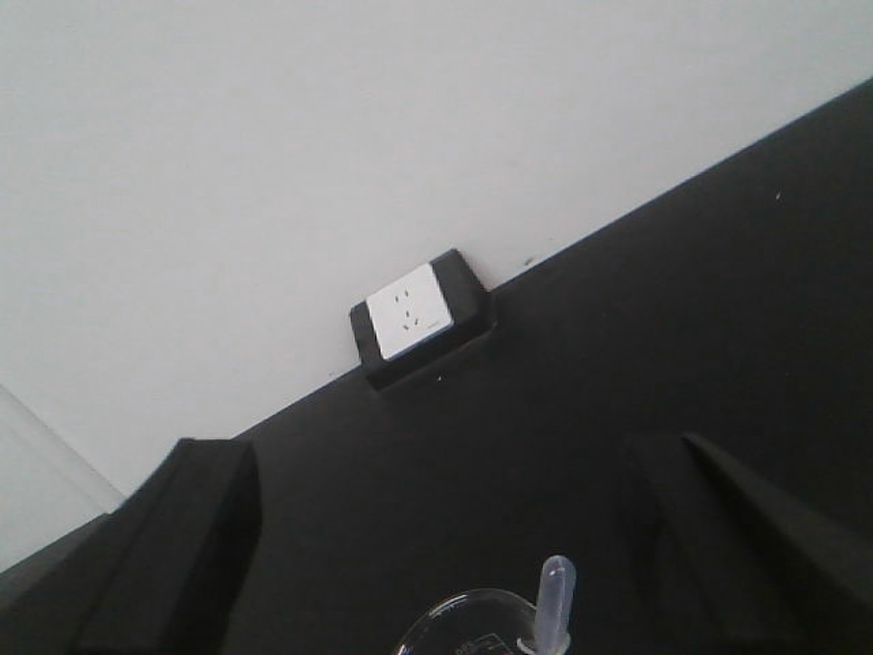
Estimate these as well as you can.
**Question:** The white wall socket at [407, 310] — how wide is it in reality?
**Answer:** roughly 8.6 centimeters

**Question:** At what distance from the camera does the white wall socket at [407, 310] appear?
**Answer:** roughly 70.5 centimeters

